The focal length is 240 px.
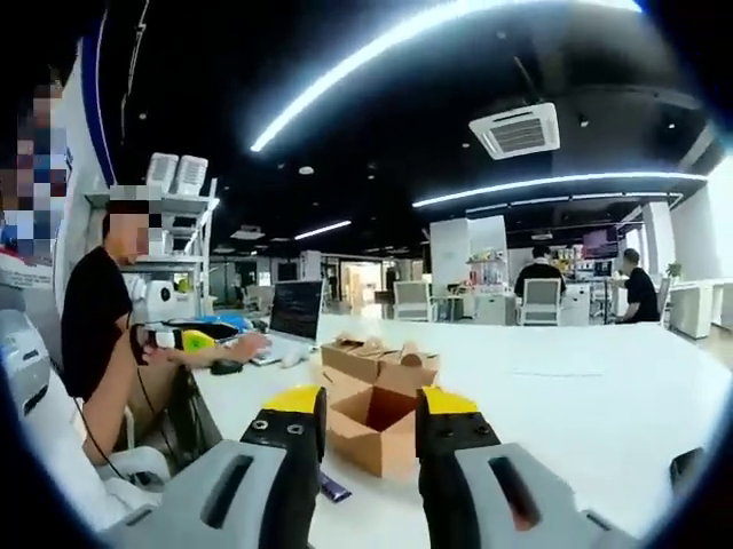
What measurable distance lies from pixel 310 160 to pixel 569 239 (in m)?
6.30

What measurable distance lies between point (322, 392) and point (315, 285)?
0.83 m

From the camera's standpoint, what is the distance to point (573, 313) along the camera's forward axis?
218.8cm

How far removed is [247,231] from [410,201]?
12.622ft

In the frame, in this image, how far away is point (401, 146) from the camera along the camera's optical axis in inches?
109.54

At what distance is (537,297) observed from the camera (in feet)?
7.32

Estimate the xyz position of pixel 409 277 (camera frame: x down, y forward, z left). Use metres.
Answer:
(0.037, 5.617, -0.922)

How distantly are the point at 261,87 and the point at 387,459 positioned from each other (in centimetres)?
249.8

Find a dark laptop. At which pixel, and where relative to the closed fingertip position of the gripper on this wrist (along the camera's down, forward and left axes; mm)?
[296,311], offset (91, 817, 312)

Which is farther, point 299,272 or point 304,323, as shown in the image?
point 299,272

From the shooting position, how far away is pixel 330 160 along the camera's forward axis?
3086 mm

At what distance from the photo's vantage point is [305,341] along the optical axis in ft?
2.87

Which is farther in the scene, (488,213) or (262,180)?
(488,213)

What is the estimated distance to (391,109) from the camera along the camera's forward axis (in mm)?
2061

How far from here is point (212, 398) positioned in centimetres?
40.0

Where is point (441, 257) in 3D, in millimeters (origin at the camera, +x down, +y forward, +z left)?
(-415, 5424, -1655)

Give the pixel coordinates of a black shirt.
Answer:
(97,320)

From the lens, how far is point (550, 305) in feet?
7.05

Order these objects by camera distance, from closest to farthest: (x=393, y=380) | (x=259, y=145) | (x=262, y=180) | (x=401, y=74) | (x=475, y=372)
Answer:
(x=393, y=380) < (x=475, y=372) < (x=401, y=74) < (x=259, y=145) < (x=262, y=180)
